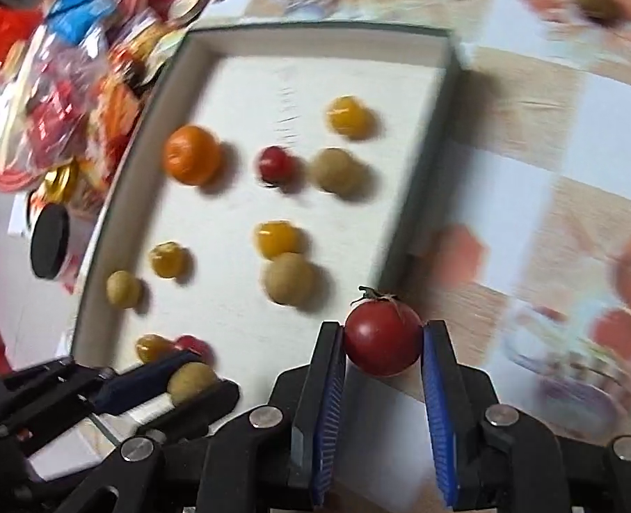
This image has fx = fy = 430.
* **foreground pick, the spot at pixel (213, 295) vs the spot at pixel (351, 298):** the spot at pixel (351, 298)
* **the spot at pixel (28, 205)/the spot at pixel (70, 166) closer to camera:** the spot at pixel (70, 166)
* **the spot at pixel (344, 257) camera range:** 22.2 centimeters
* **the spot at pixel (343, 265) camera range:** 22.1 centimeters
